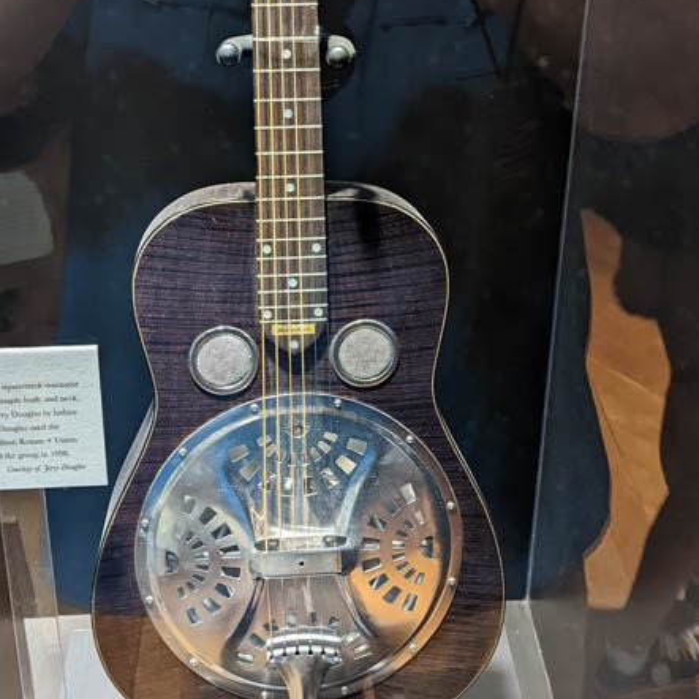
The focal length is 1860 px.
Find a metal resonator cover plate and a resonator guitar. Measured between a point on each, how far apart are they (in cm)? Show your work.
Metal resonator cover plate: pixel (298, 543), depth: about 152.1 cm
Resonator guitar: pixel (291, 355), depth: about 151.2 cm
Gap across the image: about 15.5 cm
Depth gap = 152.1 - 151.2 = 0.9 cm
Straight-line distance = sqrt(gap across the image^2 + depth gap^2) = sqrt(15.5^2 + 0.9^2) = 15.5 cm
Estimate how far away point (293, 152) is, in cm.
146.7
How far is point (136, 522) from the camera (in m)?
1.53
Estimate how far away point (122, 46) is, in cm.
156.6
